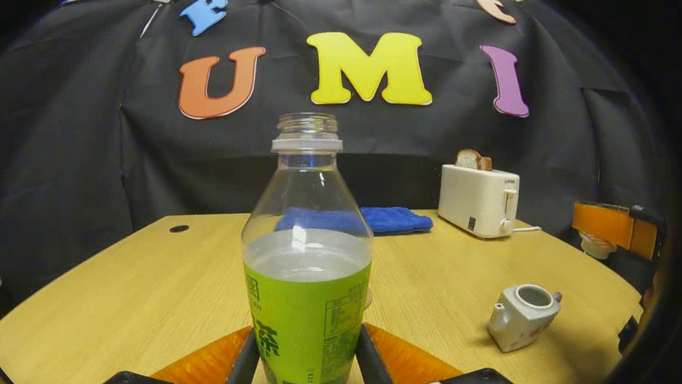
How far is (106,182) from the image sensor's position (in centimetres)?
51.9

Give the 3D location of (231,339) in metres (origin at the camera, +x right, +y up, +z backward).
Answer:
(-0.059, -0.092, -0.104)

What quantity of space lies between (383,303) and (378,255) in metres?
0.139

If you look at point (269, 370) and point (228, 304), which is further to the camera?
point (228, 304)

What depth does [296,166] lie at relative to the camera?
0.103 m

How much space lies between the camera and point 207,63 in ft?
2.056

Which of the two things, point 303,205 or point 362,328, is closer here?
point 303,205

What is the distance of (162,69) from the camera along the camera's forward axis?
60.2 cm

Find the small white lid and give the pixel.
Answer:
(597, 245)

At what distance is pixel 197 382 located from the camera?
0.058 metres

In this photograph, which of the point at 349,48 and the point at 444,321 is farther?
the point at 349,48

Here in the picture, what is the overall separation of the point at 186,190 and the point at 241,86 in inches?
15.73

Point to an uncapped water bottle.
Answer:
(306,287)

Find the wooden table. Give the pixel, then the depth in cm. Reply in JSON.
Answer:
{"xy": [120, 295], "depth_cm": 21.5}

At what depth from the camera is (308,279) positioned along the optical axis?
87 mm

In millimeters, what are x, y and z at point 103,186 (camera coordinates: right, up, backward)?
(-727, 63, -508)

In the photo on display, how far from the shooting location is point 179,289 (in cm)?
26.0

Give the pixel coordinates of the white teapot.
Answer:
(522, 317)

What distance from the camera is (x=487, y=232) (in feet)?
1.499

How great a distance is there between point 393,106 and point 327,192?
2.098ft

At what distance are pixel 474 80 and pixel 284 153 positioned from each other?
82.7cm
